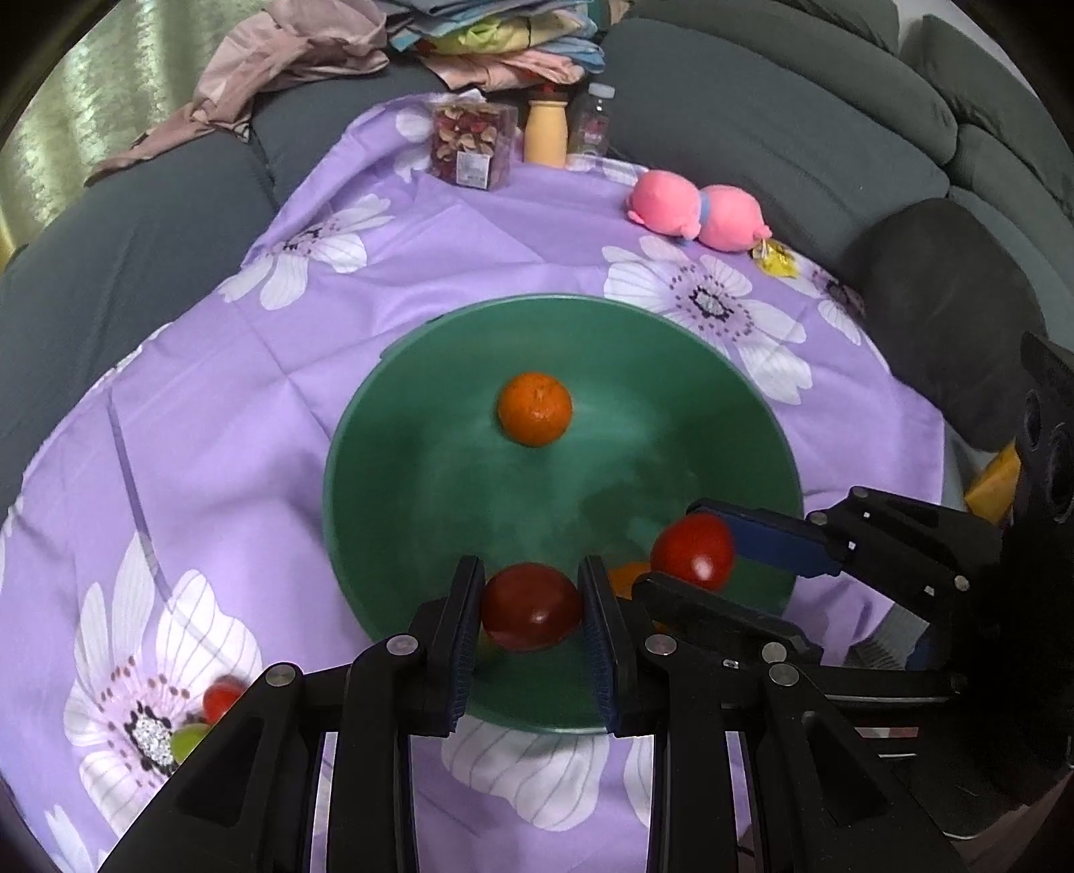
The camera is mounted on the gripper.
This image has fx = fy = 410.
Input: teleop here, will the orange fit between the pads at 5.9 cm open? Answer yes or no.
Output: yes
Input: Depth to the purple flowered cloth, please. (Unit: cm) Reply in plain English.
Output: 24.3 cm.
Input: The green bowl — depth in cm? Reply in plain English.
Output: That's 21.1 cm.
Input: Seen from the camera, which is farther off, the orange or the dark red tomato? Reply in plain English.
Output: It's the orange.
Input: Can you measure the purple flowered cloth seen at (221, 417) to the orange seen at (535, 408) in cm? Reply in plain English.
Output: 23.5 cm or so.
